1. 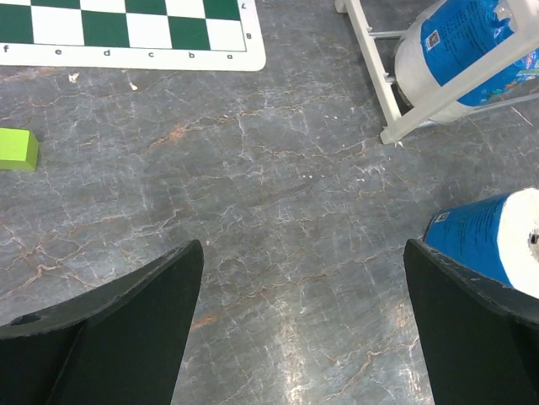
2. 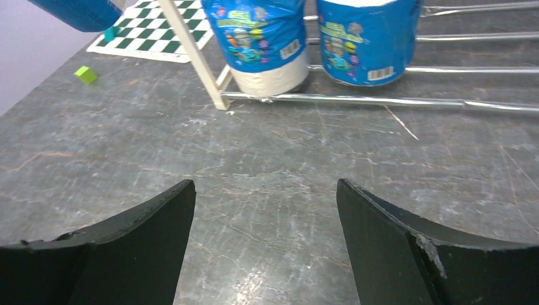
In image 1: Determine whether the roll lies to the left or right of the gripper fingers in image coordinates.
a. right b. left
a
